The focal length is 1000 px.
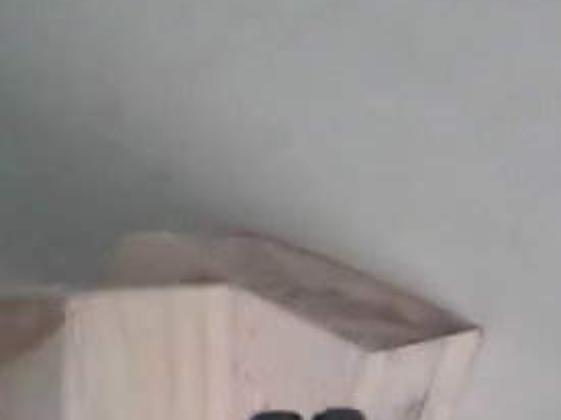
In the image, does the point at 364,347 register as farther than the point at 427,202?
No

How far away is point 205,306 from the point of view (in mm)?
243

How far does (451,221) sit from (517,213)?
20mm

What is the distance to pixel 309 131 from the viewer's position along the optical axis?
1.090ft

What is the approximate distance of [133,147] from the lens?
0.37 metres

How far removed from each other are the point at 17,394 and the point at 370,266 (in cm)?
14.3

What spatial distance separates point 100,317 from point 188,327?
32 millimetres

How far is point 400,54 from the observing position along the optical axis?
0.32 metres

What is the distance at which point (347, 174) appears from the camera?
324 mm

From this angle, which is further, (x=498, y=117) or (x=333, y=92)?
(x=333, y=92)

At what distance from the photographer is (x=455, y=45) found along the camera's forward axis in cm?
30.9

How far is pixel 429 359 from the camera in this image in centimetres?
27.1

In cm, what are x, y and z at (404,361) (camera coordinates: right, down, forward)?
(3.2, 3.9, 25.6)

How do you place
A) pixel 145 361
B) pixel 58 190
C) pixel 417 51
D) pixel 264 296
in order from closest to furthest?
1. pixel 145 361
2. pixel 264 296
3. pixel 417 51
4. pixel 58 190

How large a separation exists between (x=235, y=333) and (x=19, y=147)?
7.00 inches

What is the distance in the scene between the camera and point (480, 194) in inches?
11.91

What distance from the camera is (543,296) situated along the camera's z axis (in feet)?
0.96

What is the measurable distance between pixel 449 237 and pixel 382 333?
0.06 meters

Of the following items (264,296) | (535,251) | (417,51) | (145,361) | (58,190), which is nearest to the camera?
(145,361)

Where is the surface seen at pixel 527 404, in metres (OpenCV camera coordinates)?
(0.072, 0.057, 0.293)

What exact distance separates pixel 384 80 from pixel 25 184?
0.15 meters

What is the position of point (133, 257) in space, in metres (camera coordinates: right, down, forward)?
(-0.039, 0.013, 0.267)
